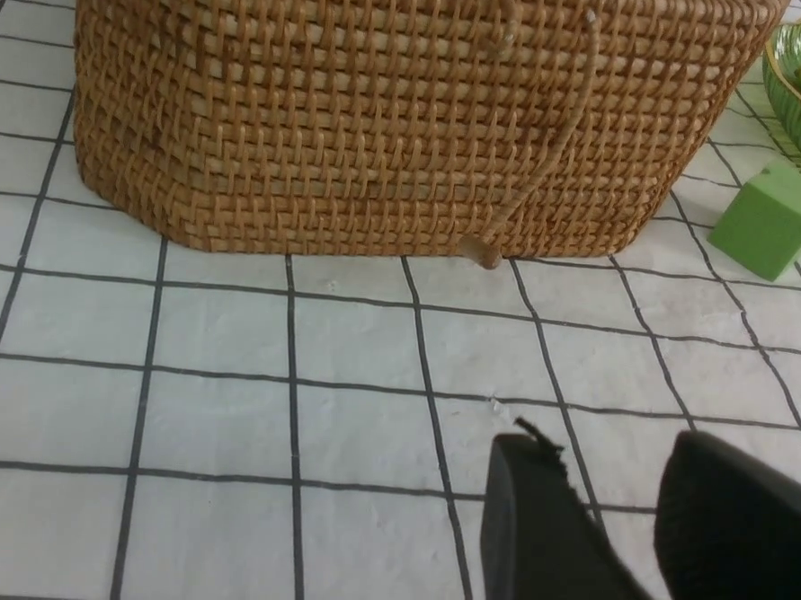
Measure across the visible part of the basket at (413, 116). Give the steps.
Actual size ≈ 24.9 cm
Edges: (75, 110), (723, 110)
Size in pixels = 723 − 75 = 648 px
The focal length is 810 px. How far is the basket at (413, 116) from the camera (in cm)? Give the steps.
Depth = focal length × actual size / size in pixels = 810 × 24.9 / 648 = 31.1 cm
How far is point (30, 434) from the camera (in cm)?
25.2
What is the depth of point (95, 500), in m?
0.239
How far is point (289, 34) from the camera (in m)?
0.259
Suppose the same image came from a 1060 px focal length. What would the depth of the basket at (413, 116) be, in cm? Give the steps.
Depth = focal length × actual size / size in pixels = 1060 × 24.9 / 648 = 40.7 cm
